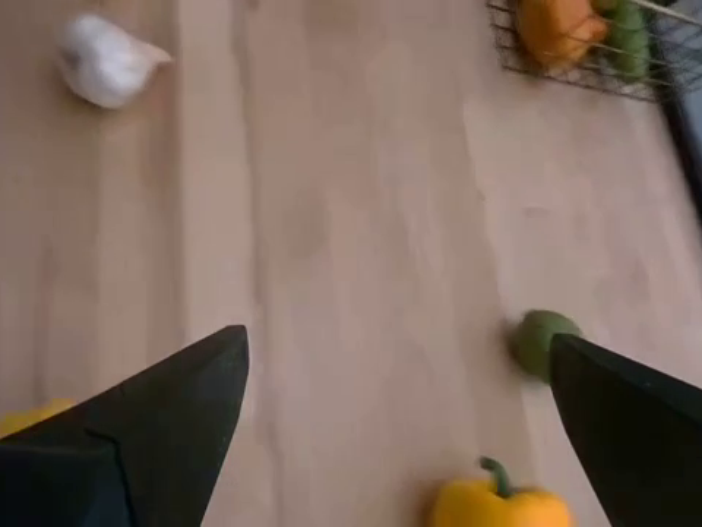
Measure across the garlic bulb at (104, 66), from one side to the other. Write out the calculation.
Real size ≈ 4.4 cm
Edges: (87, 100), (124, 31)
Size in pixels = sqrt((124 - 87)^2 + (100 - 31)^2) = 78 px
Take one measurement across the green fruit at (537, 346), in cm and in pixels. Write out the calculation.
Real size ≈ 4.8 cm
Edges: (523, 368), (560, 313)
Size in pixels = sqrt((560 - 523)^2 + (368 - 313)^2) = 66 px
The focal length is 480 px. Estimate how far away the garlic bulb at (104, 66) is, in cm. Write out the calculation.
Distance from the camera = focal length * real size / size in pixels = 480 * 4.4 / 78 = 27.1 cm
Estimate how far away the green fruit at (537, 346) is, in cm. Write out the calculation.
Distance from the camera = focal length * real size / size in pixels = 480 * 4.8 / 66 = 34.9 cm
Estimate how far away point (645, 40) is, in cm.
49.8
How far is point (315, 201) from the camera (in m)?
0.33
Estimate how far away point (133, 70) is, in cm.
27.1
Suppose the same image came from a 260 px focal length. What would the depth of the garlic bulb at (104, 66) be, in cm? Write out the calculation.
Distance from the camera = focal length * real size / size in pixels = 260 * 4.4 / 78 = 14.7 cm
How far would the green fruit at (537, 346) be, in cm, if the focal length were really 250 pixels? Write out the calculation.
Distance from the camera = focal length * real size / size in pixels = 250 * 4.8 / 66 = 18.2 cm
